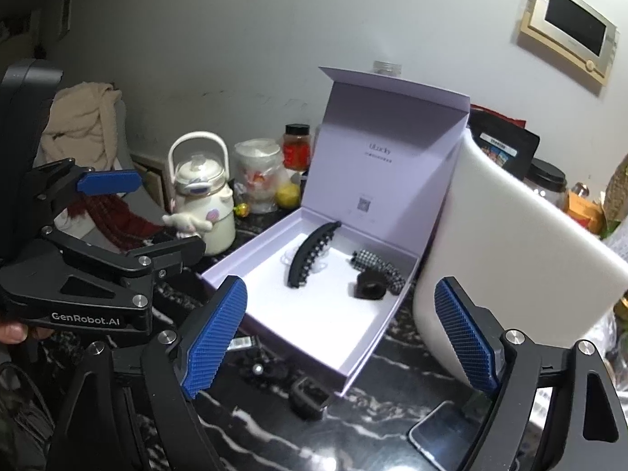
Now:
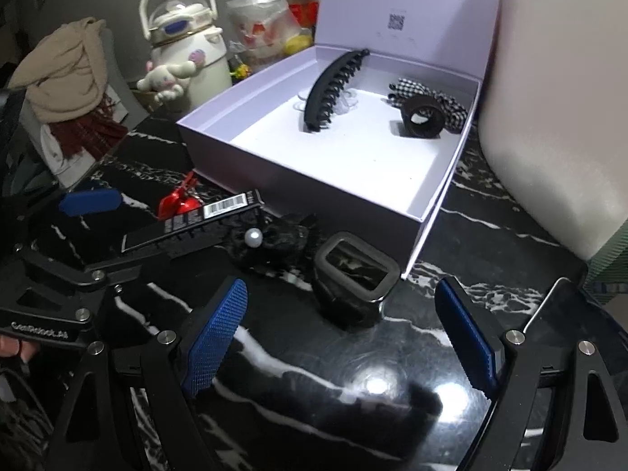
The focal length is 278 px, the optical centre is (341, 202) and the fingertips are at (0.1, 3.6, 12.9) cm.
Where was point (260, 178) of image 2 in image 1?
[257, 330]
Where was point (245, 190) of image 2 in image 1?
[249, 334]
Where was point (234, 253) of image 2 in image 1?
[243, 373]
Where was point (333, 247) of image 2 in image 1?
[302, 382]
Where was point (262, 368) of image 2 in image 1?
[257, 435]
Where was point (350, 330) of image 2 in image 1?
[308, 420]
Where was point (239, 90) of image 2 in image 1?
[242, 251]
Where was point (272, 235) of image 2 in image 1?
[268, 369]
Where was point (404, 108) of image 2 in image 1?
[358, 282]
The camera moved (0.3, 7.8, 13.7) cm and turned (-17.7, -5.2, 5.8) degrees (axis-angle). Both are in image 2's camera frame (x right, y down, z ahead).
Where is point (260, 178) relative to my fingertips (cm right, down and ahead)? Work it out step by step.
Match in image 1: (257, 330)
Lens distortion: too large to triangulate
Estimated depth: about 19.0 cm
Right of the camera: about -5.7 cm
Down from the camera: about -1.7 cm
From the fingertips = (right, down, depth) - fingertips = (-5.7, -1.7, 19.0) - (0.1, 3.6, 12.9) = (-5.8, -5.3, 6.1) cm
Between the fingers? no
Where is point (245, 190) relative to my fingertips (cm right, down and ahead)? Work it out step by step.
Match in image 1: (249, 334)
Lens distortion: too large to triangulate
Estimated depth: about 21.7 cm
Right of the camera: about -7.9 cm
Down from the camera: about -0.9 cm
From the fingertips = (right, down, depth) - fingertips = (-7.9, -0.9, 21.7) - (0.1, 3.6, 12.9) = (-8.0, -4.5, 8.8) cm
Between the fingers? no
